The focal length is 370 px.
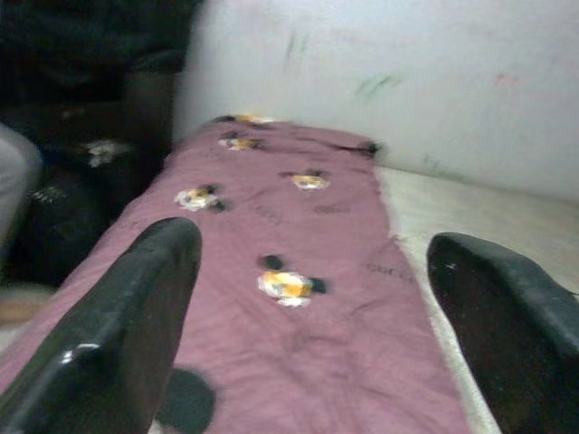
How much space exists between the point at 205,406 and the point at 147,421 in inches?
16.85

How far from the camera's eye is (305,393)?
18.98 inches

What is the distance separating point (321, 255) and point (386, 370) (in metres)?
0.285

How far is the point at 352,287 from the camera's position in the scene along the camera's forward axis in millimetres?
696

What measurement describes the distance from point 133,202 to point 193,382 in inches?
20.01

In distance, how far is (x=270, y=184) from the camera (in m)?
1.010

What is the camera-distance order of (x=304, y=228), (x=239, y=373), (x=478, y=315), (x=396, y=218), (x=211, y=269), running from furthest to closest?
(x=396, y=218) > (x=304, y=228) > (x=211, y=269) > (x=239, y=373) > (x=478, y=315)

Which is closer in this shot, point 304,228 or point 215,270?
point 215,270

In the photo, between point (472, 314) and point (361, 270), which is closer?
point (472, 314)

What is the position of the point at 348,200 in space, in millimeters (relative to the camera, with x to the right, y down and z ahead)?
(160, -40, 1008)

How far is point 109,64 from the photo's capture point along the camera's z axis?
36.63 inches

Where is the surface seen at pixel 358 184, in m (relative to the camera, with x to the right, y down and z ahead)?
(0.204, -0.090, 1.100)

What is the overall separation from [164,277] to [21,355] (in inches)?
21.12

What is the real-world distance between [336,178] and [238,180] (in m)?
0.302

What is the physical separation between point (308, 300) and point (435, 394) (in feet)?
0.791

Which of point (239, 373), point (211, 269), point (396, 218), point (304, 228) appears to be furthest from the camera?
point (396, 218)

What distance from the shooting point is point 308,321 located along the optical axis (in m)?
0.605

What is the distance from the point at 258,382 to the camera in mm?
488

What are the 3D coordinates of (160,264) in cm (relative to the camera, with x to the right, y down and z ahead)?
(-2.6, 1.0, 7.4)

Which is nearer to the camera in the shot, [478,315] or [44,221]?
[478,315]

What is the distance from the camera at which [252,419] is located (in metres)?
0.443

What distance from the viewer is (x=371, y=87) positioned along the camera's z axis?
131.1 cm

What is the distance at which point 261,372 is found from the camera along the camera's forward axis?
0.501 meters
